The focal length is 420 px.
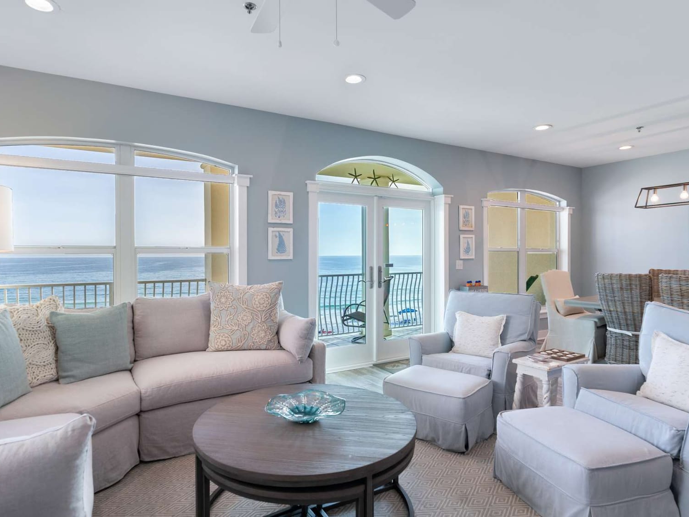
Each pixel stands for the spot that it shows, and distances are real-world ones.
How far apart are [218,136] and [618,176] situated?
570 cm

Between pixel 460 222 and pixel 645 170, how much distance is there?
2874mm

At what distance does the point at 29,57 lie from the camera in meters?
2.84

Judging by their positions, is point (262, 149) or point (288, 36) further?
point (262, 149)

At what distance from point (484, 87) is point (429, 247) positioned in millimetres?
2195

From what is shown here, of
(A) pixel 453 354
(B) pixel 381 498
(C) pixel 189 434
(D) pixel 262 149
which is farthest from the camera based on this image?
(D) pixel 262 149

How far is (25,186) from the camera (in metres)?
3.13

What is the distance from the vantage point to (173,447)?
253 cm

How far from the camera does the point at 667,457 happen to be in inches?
71.4

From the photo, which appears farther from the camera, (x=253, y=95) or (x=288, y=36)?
(x=253, y=95)

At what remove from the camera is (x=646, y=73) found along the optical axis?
318 cm

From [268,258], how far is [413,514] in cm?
259

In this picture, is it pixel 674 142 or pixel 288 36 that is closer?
pixel 288 36

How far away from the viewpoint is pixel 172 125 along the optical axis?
11.6ft

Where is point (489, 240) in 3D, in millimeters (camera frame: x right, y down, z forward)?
(1997, -246, 5788)

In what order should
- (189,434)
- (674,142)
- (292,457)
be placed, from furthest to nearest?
(674,142) → (189,434) → (292,457)

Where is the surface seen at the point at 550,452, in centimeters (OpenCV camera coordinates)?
(92, 87, 188)

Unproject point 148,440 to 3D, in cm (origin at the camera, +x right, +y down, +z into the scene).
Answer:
(-117, 108, 246)

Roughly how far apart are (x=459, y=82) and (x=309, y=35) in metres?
1.36

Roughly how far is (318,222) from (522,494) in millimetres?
3024

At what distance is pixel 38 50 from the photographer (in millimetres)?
2744

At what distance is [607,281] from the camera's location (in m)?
3.96

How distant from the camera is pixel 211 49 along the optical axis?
2747 mm
